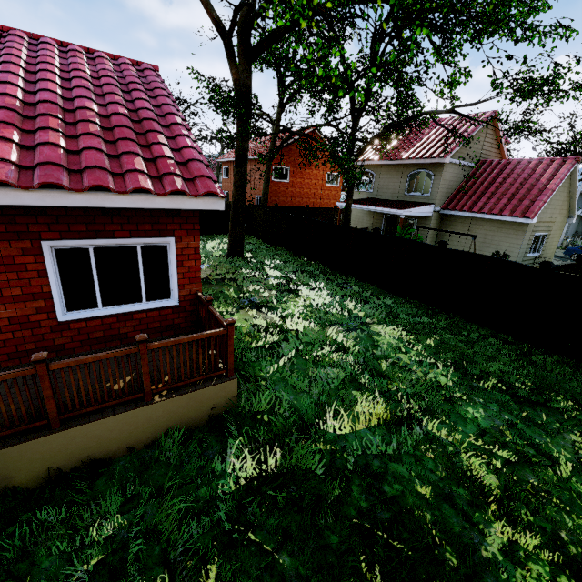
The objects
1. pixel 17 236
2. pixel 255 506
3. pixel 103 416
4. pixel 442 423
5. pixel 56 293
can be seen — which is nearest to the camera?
pixel 255 506

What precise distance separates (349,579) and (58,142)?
278 inches

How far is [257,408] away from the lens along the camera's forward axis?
5.42 metres

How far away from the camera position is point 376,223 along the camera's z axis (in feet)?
76.2

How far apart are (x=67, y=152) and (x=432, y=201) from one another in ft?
65.0

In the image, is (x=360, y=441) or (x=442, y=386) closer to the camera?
(x=360, y=441)

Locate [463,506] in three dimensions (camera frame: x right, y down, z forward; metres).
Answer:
(2.38, 2.98, 4.03)

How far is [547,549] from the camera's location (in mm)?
3617

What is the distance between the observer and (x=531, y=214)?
15.4 m

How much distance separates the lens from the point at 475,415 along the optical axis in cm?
573

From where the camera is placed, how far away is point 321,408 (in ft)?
17.2

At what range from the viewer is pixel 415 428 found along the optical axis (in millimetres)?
5066

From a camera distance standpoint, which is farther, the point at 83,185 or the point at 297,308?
the point at 297,308

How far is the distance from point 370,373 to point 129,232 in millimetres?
5801

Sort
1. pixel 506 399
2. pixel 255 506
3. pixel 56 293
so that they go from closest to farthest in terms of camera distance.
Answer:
pixel 255 506, pixel 56 293, pixel 506 399

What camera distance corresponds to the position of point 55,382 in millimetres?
3652

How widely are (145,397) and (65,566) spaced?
1.84m

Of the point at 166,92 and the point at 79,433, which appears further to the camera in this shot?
the point at 166,92

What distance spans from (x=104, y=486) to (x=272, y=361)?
150 inches

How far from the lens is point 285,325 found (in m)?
8.63

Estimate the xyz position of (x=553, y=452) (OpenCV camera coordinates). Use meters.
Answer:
(4.37, 2.69, 4.85)

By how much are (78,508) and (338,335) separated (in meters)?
6.41

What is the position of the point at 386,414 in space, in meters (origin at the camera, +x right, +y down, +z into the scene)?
(1.82, 2.35, 5.56)
